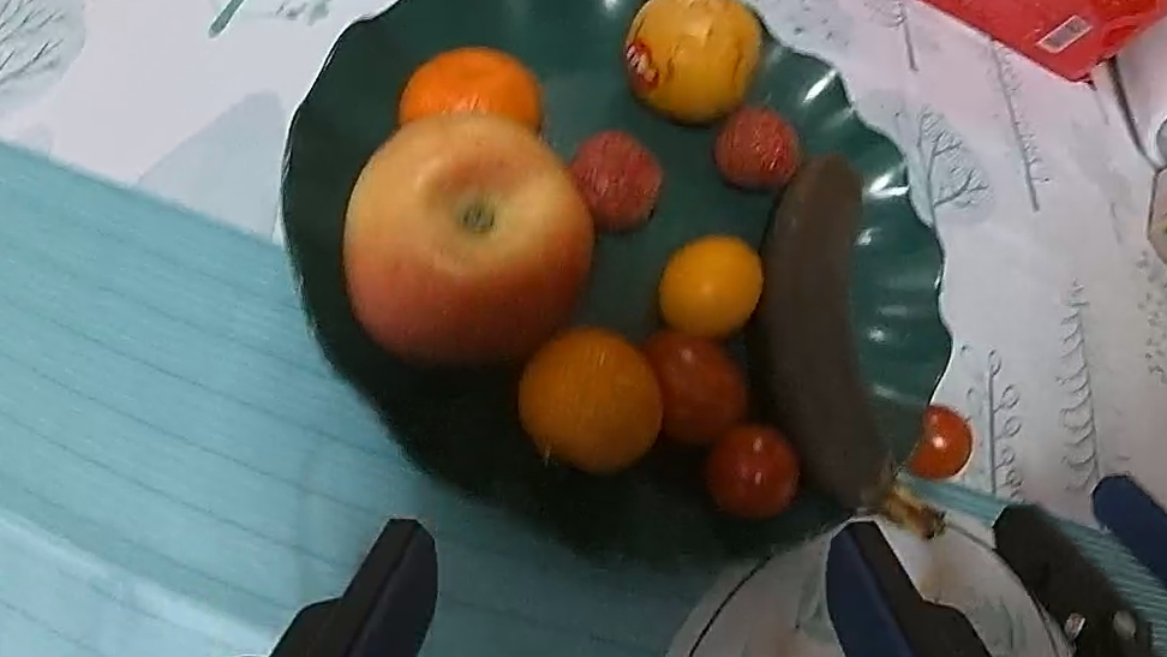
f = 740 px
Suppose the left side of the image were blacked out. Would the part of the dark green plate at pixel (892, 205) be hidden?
no
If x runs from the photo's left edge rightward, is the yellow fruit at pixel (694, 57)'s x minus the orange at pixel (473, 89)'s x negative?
no
